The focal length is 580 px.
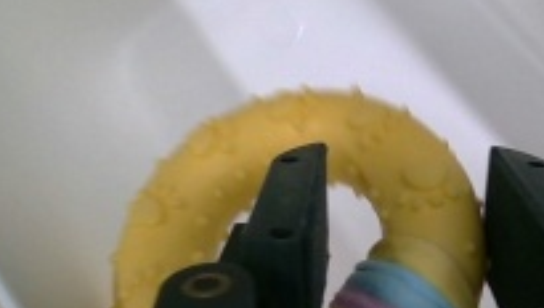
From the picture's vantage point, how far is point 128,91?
10.11 inches

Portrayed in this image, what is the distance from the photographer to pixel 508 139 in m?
0.23

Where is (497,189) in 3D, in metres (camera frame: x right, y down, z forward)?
(0.036, 0.006, 0.089)

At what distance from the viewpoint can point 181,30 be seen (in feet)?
0.86

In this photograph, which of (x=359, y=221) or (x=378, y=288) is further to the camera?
(x=359, y=221)

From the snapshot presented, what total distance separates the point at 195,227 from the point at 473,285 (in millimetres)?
49

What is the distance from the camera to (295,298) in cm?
7.3

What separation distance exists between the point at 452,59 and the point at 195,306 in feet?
0.67

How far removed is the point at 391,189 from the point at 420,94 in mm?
155

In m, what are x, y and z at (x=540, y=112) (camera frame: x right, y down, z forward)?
(0.113, -0.018, 0.230)

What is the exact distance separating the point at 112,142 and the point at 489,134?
156mm

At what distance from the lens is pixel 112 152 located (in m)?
0.25

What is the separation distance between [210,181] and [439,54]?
16.8 centimetres

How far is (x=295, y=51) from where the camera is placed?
25.3 cm

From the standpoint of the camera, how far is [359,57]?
0.25 meters

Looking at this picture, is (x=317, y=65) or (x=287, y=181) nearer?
(x=287, y=181)

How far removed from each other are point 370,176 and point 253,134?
23 millimetres

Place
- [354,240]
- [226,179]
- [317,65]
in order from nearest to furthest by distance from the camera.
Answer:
[226,179] → [354,240] → [317,65]

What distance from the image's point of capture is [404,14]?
250 millimetres

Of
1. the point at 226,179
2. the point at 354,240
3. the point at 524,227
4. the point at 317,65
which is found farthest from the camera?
the point at 317,65

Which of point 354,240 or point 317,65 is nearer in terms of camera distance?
point 354,240

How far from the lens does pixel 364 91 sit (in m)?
0.24

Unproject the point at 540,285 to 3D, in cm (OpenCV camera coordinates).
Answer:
(3.6, 1.7, 7.2)
